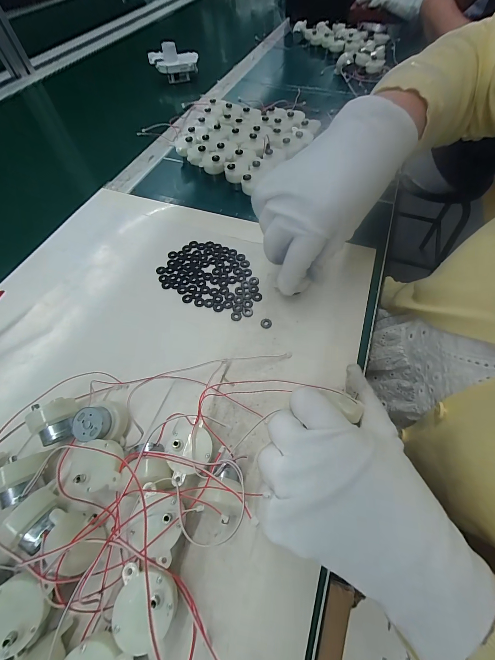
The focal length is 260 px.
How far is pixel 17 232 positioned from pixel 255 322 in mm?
824

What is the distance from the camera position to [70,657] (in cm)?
13.4

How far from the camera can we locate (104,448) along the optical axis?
180 millimetres

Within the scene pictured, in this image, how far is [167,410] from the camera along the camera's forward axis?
0.22 meters

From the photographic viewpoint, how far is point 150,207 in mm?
354

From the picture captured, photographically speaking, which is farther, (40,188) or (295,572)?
(40,188)

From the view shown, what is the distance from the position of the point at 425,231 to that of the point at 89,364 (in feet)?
4.57

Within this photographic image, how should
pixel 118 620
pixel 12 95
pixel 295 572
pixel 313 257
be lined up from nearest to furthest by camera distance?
pixel 118 620, pixel 295 572, pixel 313 257, pixel 12 95

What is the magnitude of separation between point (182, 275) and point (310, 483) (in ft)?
0.76

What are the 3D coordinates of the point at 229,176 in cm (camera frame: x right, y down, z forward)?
(-2.4, -20.3, 34.9)

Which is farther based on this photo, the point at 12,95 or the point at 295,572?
the point at 12,95

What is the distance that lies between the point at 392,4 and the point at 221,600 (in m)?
1.08

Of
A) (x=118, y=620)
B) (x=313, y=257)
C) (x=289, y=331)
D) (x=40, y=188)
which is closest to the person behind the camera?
(x=118, y=620)

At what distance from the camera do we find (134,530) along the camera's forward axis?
16.1 cm

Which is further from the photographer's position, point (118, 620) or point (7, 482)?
point (7, 482)

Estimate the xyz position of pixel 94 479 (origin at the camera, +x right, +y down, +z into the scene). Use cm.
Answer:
(-10.1, 9.9, 17.4)

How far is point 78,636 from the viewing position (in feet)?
0.51

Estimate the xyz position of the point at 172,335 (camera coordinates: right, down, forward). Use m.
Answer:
(-0.073, 0.005, 0.258)

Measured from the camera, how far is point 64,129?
2.213ft

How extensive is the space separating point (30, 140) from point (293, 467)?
3.031 ft

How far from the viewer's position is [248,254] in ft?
1.00

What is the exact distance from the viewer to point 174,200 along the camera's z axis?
36.4cm

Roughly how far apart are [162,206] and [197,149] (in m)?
0.10
